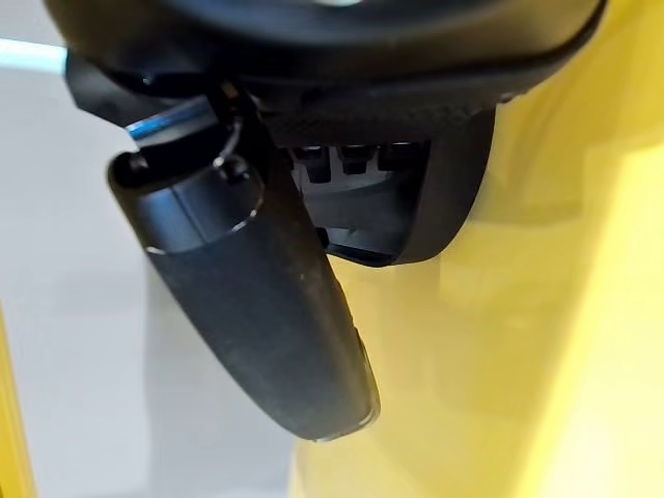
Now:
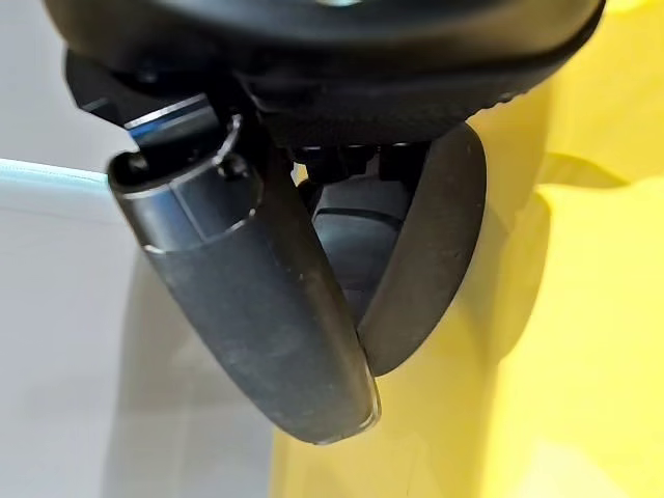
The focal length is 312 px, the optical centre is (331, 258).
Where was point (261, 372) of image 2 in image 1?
on the gripper
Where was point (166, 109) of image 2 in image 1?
moved
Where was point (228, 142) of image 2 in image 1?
moved
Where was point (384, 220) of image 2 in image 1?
moved
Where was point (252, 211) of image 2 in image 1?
on the gripper
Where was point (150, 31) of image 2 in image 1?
on the gripper
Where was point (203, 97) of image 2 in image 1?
on the gripper
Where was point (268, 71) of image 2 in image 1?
on the gripper
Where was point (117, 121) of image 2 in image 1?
on the gripper
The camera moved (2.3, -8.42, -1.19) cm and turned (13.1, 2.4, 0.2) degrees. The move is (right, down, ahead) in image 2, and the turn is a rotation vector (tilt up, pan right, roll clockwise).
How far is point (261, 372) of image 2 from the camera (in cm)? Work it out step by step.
Same point in image 1: it moves with the camera, so can't triangulate
Depth by eye ≈ 7.3 cm
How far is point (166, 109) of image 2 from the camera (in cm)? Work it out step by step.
Same point in image 1: it moved, so can't triangulate
Depth by eye ≈ 5.2 cm
